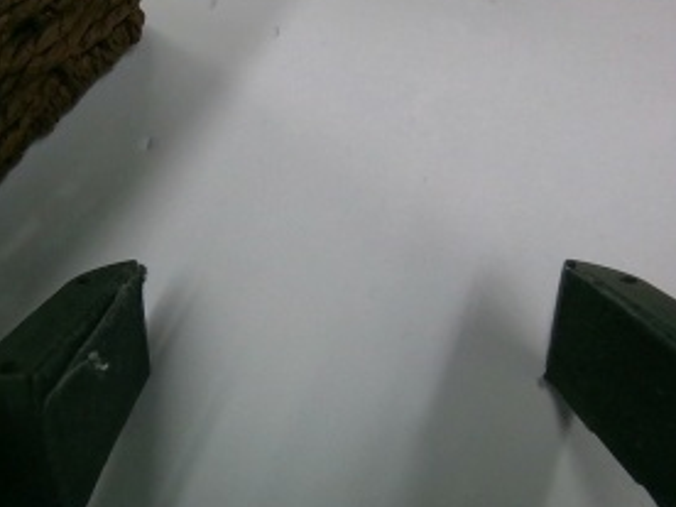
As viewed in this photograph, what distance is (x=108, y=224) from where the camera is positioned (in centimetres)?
11.3

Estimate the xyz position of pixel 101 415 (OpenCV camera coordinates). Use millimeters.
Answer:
(-32, 22, 70)

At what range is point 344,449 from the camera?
0.10 metres

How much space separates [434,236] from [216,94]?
0.216 feet

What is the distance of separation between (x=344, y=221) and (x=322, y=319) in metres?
0.02

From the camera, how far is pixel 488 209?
0.405 feet

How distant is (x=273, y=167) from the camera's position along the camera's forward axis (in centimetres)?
12.4

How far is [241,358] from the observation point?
0.10 m

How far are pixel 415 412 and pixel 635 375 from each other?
0.126 ft

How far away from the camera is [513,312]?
0.366 ft

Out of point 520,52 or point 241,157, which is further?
point 520,52

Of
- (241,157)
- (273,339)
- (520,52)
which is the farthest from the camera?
(520,52)

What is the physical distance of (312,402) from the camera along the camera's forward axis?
3.87 inches

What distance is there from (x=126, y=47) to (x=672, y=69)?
0.482 ft

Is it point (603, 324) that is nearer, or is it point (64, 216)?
point (603, 324)

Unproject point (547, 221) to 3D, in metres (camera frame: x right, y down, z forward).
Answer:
(0.047, -0.007, 0.124)

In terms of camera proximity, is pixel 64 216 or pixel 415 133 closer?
pixel 64 216

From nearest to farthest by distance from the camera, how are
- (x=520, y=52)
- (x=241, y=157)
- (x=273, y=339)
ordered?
(x=273, y=339)
(x=241, y=157)
(x=520, y=52)

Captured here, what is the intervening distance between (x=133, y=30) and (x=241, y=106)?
1.36 inches

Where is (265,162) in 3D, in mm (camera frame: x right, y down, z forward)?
(-17, -21, 125)

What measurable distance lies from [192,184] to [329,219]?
0.03m

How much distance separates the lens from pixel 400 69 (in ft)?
0.47

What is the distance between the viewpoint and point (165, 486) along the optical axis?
0.291 ft
